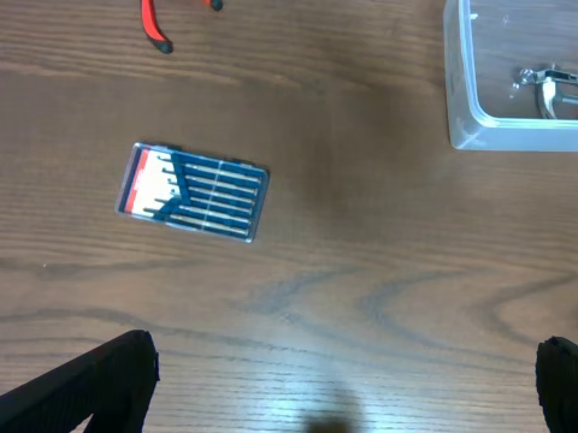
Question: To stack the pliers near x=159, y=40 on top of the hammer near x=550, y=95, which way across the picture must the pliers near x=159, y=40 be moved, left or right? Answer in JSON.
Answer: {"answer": "right"}

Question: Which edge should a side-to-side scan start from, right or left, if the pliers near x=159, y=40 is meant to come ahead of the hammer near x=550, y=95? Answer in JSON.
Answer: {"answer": "left"}

